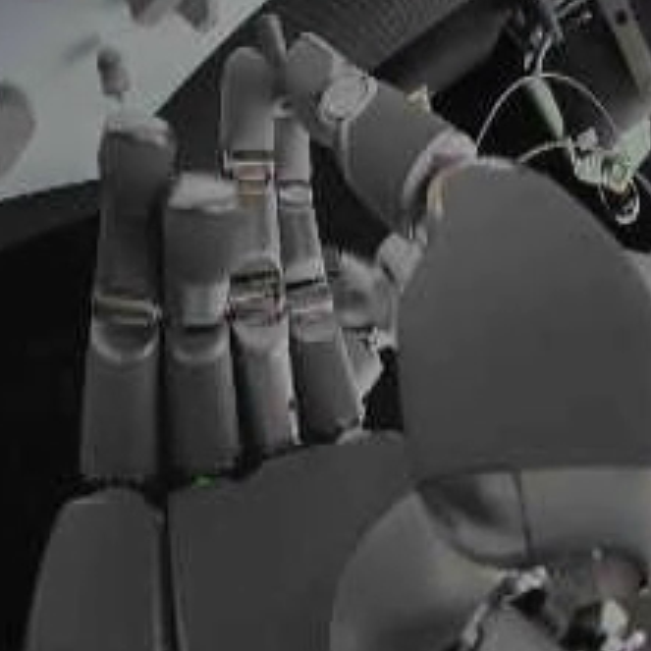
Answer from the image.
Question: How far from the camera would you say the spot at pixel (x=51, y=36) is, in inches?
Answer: The depth is 5.5 in.

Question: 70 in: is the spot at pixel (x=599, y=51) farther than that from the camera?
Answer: no

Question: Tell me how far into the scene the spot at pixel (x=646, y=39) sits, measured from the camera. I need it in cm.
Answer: Roughly 79.4 cm from the viewpoint.

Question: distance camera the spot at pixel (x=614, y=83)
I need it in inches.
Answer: The depth is 34.1 in.

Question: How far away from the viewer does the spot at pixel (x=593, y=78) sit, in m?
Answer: That's 0.894 m.

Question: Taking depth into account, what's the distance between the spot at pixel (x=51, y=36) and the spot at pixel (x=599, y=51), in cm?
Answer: Somewhere around 129.5 cm.

